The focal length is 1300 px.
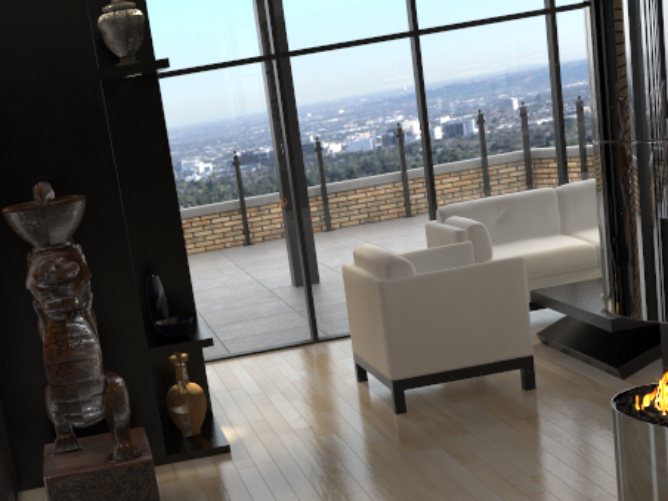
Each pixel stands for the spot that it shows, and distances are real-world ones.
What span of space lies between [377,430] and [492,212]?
292 cm

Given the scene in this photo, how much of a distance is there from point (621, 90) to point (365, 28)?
521cm

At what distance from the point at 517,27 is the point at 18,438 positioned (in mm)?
4928

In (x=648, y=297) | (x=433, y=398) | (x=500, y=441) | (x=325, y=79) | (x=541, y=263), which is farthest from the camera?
(x=325, y=79)

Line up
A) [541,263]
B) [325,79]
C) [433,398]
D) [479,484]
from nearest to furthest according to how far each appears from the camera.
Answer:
[479,484] → [433,398] → [541,263] → [325,79]

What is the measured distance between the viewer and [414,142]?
973 cm

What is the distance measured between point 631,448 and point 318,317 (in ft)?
16.8

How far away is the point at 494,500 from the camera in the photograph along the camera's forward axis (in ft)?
18.5

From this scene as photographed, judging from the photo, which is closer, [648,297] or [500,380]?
[648,297]

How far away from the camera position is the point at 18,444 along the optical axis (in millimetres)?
6722

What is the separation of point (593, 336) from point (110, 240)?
9.99 feet

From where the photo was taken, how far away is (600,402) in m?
6.98

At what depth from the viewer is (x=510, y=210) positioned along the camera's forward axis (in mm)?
9543

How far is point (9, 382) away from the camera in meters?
6.68

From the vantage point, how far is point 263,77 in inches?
372

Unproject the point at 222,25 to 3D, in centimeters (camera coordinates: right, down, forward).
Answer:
(-78, -152, 937)

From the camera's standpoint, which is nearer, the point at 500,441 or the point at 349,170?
the point at 500,441

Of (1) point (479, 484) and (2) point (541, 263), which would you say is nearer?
(1) point (479, 484)

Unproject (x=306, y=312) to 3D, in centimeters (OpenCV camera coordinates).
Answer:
(-20, 45, 968)

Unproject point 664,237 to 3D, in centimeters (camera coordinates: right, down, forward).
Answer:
(106, -3, 444)

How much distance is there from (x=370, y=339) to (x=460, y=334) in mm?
577

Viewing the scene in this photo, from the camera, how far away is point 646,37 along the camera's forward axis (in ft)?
14.4

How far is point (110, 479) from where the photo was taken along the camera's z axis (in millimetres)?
5858
